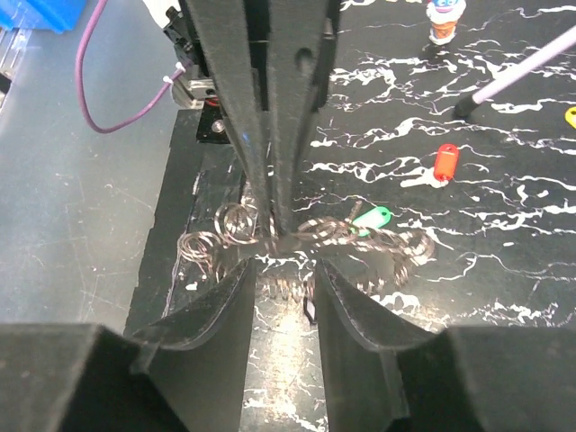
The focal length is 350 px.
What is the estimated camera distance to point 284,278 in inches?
16.61

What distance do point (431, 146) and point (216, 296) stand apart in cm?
39.8

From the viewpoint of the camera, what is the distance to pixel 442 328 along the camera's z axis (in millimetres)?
367

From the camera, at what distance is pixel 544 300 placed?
353 mm

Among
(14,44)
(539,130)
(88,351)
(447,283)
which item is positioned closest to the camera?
(88,351)

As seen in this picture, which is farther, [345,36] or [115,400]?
[345,36]

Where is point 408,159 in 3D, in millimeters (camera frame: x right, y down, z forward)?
(146, -73, 430)

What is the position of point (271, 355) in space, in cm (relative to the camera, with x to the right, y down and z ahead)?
(-1.9, 15.4, 40.0)

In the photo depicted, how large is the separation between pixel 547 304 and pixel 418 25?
1.268ft

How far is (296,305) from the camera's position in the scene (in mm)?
410

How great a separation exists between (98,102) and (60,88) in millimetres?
99

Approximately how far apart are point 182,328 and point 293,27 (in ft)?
0.375

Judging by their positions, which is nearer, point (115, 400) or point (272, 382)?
point (115, 400)

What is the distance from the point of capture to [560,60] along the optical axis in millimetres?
422

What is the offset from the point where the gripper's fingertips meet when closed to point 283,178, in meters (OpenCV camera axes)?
(-0.001, -0.038, 0.009)

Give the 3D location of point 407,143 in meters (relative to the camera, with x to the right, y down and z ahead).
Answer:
(0.147, -0.094, 0.436)

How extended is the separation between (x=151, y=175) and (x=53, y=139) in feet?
0.721

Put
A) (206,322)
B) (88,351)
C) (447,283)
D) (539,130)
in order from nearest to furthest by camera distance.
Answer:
(88,351), (206,322), (447,283), (539,130)

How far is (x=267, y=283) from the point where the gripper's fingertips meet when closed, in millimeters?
283

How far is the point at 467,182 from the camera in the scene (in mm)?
406

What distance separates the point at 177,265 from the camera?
462 millimetres

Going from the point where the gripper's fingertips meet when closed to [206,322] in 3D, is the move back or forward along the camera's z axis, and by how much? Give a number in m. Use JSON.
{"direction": "back", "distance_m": 0.070}

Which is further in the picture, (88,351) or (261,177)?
(261,177)

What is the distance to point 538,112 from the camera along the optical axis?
409 millimetres

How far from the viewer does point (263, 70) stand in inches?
5.68

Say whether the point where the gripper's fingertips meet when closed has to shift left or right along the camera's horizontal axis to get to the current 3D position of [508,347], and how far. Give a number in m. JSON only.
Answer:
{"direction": "right", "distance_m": 0.022}

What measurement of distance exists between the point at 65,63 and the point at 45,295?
421mm
